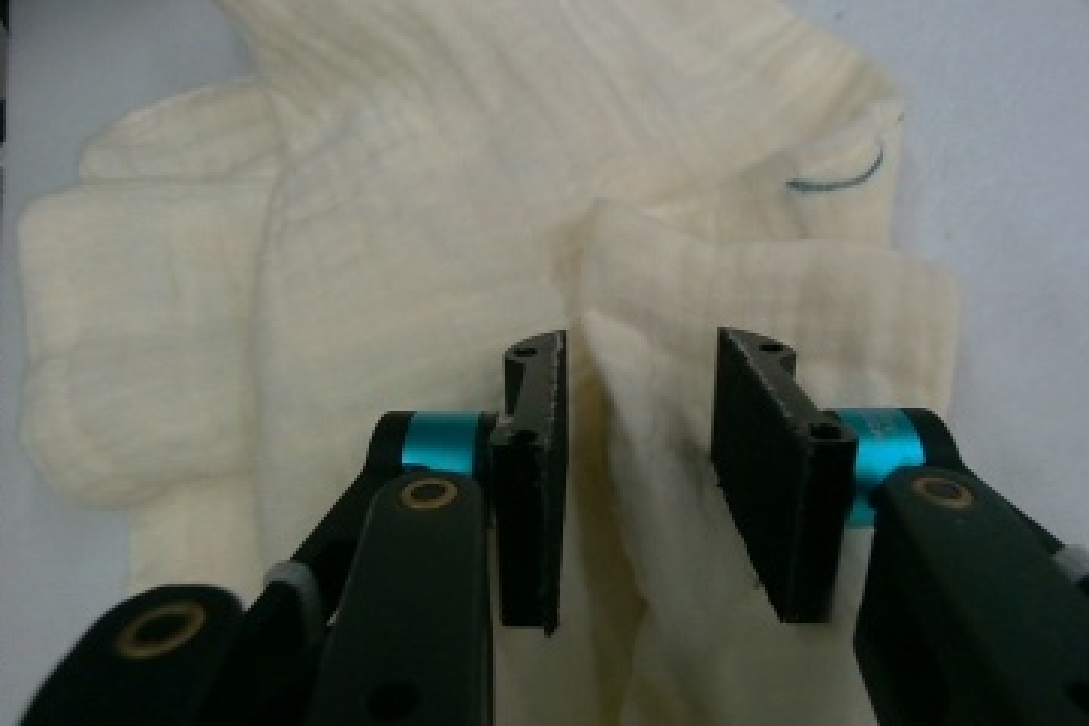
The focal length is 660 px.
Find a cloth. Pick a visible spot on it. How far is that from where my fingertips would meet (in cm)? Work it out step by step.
Where the fingertips would meet: at (625, 400), depth ~ 11.2 cm
Cloth: at (479, 173), depth ~ 14.5 cm
Ahead = object depth - fingertip depth = 14.5 - 11.2 = 3.3 cm
Right of the fingertips ~ -3.0 cm
Down from the fingertips ~ -4.8 cm
Total distance = sqrt(ahead**2 + right**2 + down**2) = sqrt(3.3**2 + (-3.0)**2 + (-4.8)**2) = 6.6 cm
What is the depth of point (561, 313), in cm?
12.0
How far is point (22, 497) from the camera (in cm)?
13.8
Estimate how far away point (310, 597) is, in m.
0.063
